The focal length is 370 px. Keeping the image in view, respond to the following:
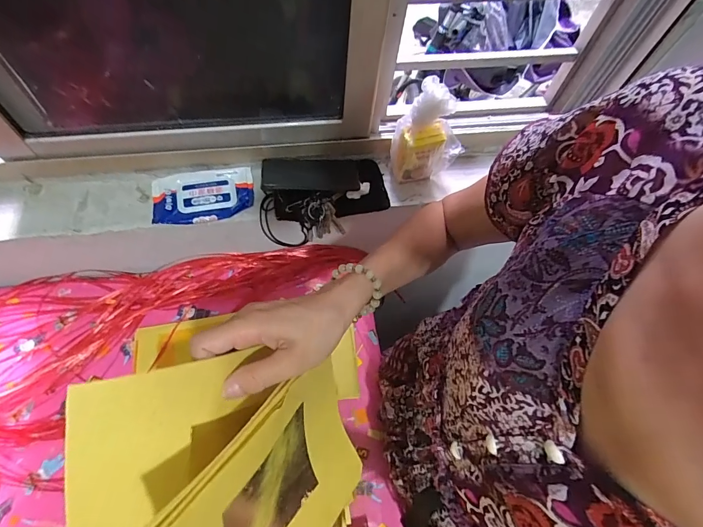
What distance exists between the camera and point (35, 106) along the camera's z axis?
1.784ft

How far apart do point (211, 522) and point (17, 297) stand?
70.4cm

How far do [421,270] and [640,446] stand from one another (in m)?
0.262

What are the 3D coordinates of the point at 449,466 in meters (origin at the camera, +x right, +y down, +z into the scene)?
(0.084, 0.176, 0.338)

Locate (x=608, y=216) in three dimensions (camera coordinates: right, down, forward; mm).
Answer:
(149, -28, 224)

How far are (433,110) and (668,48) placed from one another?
0.352m

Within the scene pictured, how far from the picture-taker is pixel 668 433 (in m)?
0.171

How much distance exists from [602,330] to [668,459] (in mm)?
62

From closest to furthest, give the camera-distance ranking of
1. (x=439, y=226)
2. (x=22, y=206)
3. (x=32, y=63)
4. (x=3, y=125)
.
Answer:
(x=439, y=226) → (x=3, y=125) → (x=22, y=206) → (x=32, y=63)

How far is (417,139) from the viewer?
1.955ft

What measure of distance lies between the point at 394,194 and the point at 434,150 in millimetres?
104

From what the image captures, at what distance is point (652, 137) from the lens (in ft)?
0.715

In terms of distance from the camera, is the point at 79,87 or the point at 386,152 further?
the point at 79,87

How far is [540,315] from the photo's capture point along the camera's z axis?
248mm

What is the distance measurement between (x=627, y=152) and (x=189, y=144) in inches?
23.34

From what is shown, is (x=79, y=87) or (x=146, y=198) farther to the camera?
(x=79, y=87)

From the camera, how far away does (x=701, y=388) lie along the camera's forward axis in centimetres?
16.2

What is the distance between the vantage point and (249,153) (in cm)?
63.8

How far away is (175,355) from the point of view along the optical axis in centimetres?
63.8

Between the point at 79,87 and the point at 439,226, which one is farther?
the point at 79,87

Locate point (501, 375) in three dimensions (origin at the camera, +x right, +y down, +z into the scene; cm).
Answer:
(10.2, 7.6, 26.4)

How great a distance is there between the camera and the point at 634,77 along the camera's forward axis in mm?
606

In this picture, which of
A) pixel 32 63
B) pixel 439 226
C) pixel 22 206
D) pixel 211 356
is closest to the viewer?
pixel 211 356
